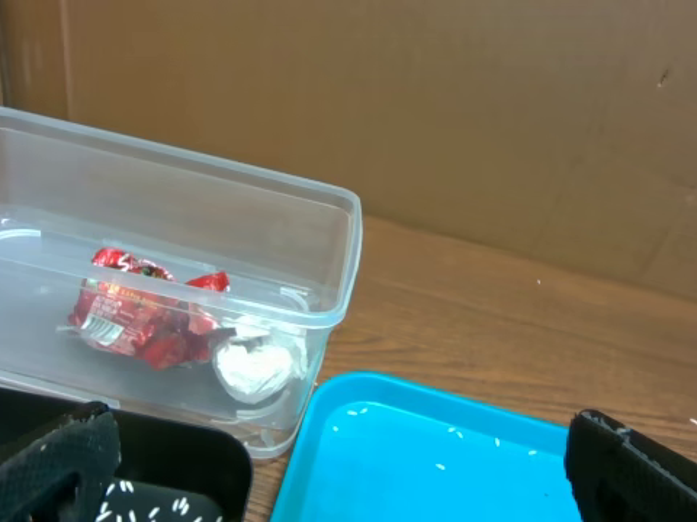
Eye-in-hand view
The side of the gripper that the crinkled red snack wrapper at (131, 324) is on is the left.
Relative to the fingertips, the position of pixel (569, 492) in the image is lower.
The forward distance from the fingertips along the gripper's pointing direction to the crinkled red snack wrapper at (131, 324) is 0.13 meters.
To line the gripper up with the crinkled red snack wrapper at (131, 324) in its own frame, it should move 0.11 meters to the left and 0.06 meters down.
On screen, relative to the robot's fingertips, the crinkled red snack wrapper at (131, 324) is higher.
